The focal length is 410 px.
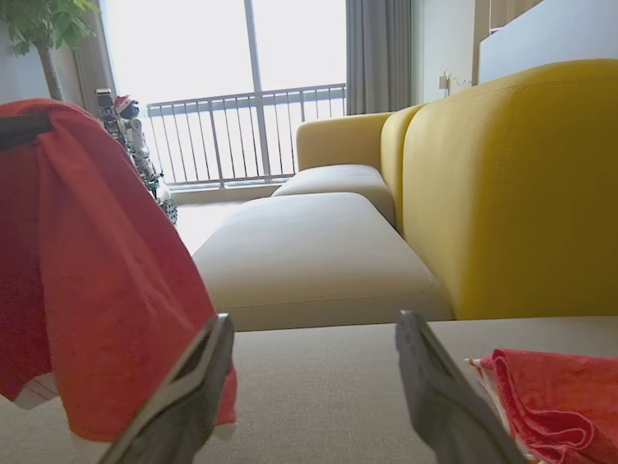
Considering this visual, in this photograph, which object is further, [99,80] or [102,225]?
[99,80]

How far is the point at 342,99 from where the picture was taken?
12.749 feet

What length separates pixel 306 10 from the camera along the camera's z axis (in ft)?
12.405

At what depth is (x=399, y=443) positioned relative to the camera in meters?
0.281

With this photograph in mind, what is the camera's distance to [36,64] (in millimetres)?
3284

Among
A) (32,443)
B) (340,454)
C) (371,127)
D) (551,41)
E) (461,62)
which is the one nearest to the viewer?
(340,454)

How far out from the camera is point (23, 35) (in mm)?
3021

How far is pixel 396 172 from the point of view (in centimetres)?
181.0

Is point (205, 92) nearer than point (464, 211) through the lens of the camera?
No

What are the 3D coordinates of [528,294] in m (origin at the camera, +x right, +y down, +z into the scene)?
(0.341, 0.097, 0.620)

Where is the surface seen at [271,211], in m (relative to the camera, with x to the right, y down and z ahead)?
(-0.127, -0.068, 1.402)

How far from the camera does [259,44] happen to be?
3918 mm

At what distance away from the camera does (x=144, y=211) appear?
8.38 inches

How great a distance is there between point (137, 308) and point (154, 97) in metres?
4.403

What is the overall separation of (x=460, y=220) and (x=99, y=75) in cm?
402.2

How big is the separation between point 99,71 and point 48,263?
4259mm

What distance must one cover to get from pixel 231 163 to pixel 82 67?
1516 mm

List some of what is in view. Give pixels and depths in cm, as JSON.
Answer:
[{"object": "hanging garment", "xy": [68, 274], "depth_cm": 18.7}]
